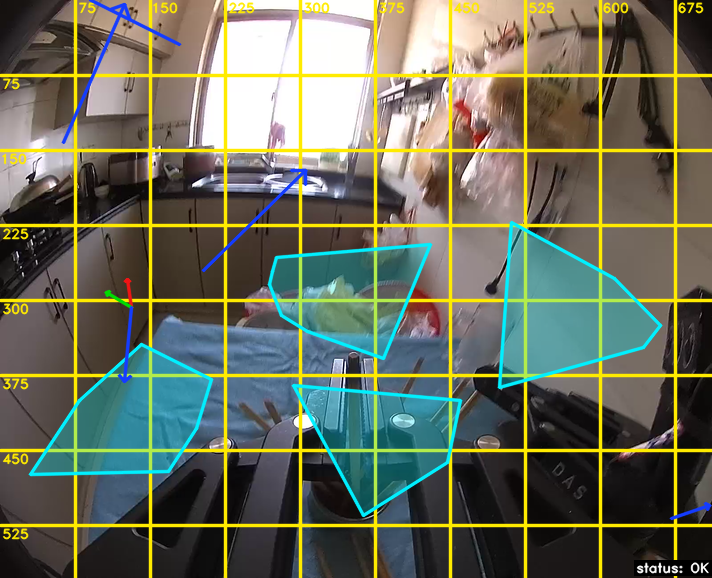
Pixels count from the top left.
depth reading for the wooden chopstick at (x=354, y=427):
0.117 m
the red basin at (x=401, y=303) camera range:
0.975 m
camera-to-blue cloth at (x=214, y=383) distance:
0.393 m
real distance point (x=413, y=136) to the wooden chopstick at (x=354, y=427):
1.454 m
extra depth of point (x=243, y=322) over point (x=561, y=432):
0.741 m
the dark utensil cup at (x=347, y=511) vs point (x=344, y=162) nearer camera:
The dark utensil cup at (x=347, y=511)
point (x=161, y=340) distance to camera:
0.431 m
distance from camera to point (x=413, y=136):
1.224 m
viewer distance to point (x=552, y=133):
0.342 m
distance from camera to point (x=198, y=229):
1.246 m
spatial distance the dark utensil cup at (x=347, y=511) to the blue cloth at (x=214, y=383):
0.301 m
